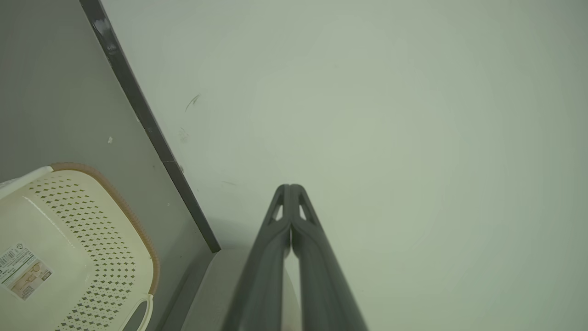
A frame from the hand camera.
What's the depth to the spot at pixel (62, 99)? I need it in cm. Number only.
41.2

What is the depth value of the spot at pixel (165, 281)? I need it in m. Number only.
0.631

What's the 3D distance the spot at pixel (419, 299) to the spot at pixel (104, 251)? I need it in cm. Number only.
103.6

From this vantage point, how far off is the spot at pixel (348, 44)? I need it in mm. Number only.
451

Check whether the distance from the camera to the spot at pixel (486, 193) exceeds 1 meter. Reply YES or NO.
NO.

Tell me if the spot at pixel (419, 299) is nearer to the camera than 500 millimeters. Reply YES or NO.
NO.

